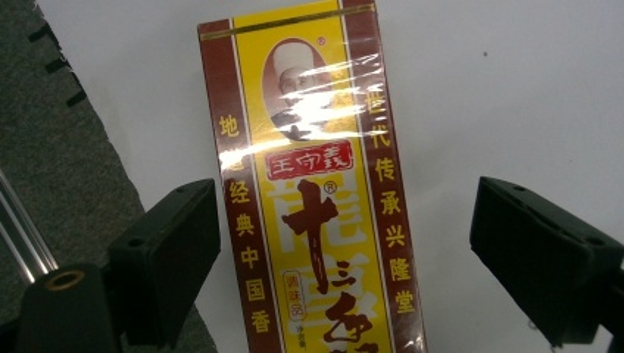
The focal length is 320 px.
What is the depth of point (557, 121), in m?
0.12
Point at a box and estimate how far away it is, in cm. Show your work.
Pixel: (293, 58)
Edges: (225, 199), (400, 172)
Size in pixels = √((400 - 225)² + (199 - 172)²) = 177 px
Actual size ≈ 5.5 cm
Distance from the camera = focal length · actual size / size in pixels = 320 · 5.5 / 177 = 9.9 cm
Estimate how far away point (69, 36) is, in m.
0.13
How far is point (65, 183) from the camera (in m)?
1.13
